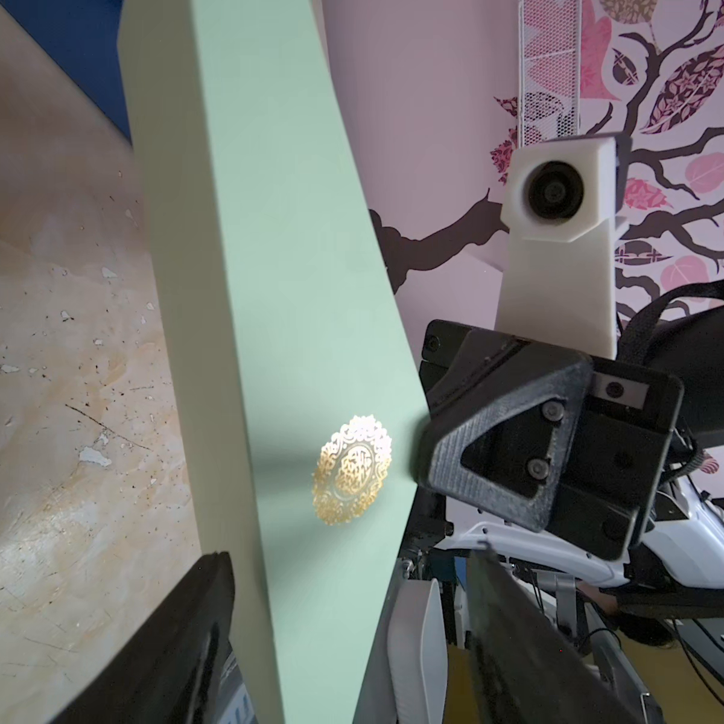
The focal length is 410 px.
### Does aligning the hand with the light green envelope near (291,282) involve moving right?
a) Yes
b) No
b

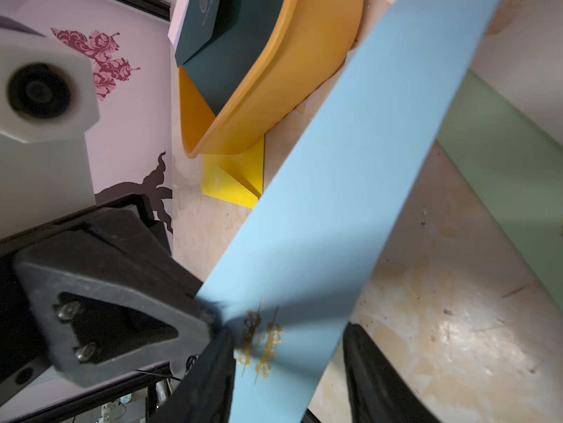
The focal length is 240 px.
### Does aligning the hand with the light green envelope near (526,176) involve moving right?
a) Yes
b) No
a

